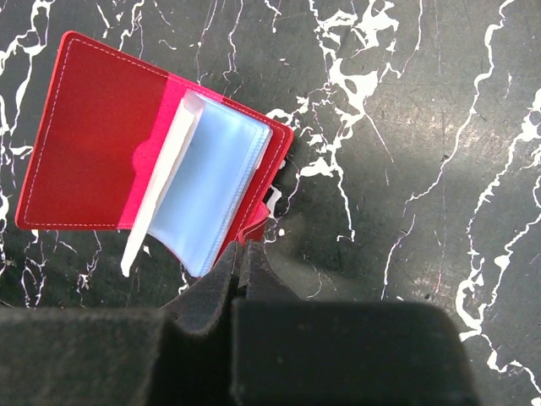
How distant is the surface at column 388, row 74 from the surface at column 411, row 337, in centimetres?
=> 19.6 cm
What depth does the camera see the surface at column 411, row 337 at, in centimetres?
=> 3.2 cm
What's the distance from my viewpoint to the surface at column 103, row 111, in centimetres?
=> 18.9 cm
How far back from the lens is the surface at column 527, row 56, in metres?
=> 0.185 m
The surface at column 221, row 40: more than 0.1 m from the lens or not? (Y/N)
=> Y
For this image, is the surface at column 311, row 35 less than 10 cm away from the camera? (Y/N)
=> N
